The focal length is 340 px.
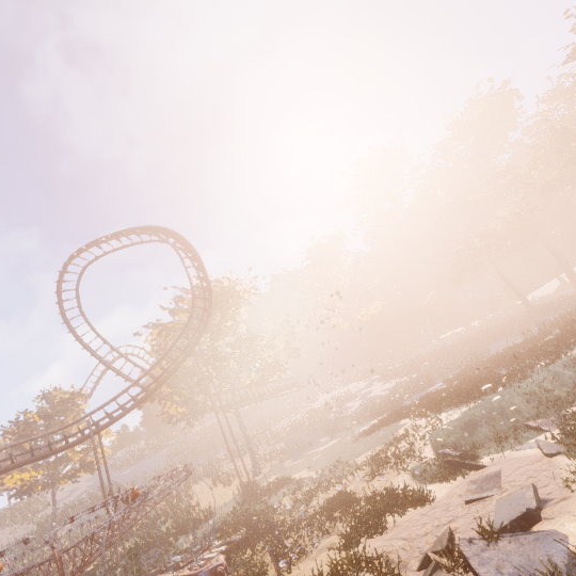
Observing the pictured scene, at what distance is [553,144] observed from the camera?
5024cm

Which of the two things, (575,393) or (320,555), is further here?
(575,393)

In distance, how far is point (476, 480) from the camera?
35.0 feet

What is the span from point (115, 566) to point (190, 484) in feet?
59.3

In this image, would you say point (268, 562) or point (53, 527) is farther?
point (53, 527)

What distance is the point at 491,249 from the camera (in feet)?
169

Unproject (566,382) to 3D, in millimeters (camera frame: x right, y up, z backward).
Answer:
(11800, -3964, -14855)

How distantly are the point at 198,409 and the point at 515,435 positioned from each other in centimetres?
2630

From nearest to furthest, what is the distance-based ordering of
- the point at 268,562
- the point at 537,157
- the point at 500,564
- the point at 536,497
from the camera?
the point at 500,564 → the point at 536,497 → the point at 268,562 → the point at 537,157

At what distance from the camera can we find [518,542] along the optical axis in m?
6.73

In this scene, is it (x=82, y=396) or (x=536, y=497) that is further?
(x=82, y=396)

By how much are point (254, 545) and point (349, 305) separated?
4662 centimetres

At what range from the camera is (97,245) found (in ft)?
94.3

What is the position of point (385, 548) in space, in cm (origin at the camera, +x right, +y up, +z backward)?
(246, -658, -899)

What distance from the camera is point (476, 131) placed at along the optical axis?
5606 cm

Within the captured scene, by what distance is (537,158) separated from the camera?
50138 mm

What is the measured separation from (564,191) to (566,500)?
220 ft

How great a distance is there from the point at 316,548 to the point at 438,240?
164 ft

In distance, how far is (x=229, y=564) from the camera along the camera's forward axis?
13.9 meters

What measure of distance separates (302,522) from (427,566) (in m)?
8.82

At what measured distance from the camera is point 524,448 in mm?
11317

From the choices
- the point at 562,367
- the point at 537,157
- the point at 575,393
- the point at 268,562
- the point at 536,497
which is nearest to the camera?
the point at 536,497

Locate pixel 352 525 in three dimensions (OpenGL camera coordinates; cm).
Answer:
(201, -742, -1110)
